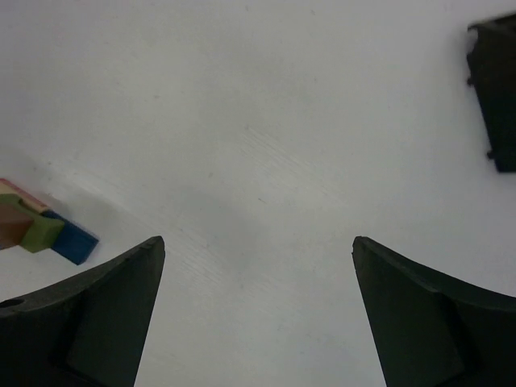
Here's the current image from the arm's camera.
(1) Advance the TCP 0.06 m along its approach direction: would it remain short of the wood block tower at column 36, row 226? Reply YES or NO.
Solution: YES
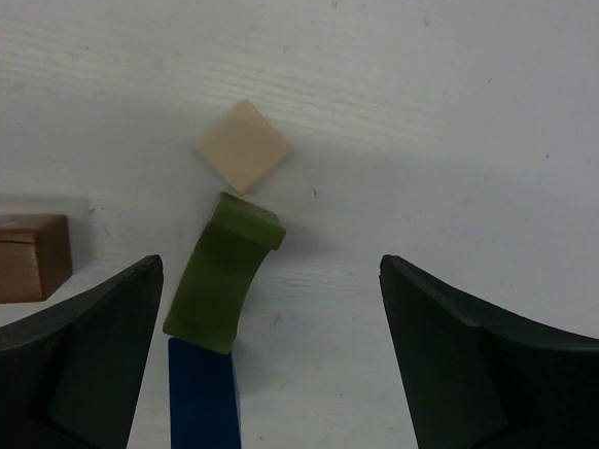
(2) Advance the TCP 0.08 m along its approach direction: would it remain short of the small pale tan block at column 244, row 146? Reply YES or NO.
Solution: NO
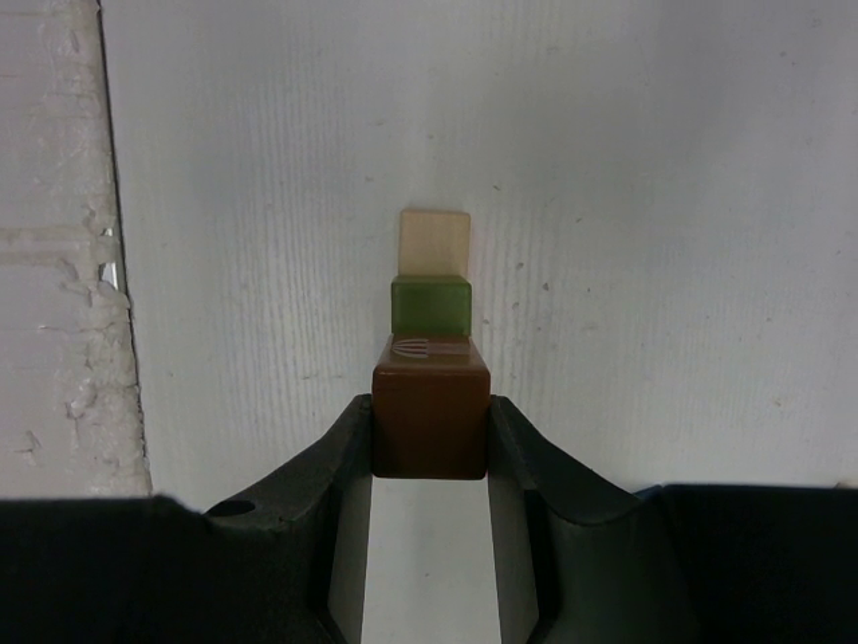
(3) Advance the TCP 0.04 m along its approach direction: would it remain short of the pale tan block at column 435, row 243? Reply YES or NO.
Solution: YES
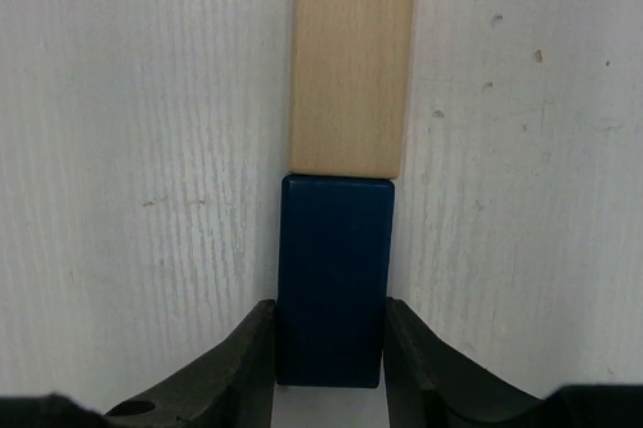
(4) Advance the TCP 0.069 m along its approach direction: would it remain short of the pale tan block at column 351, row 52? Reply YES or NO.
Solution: NO
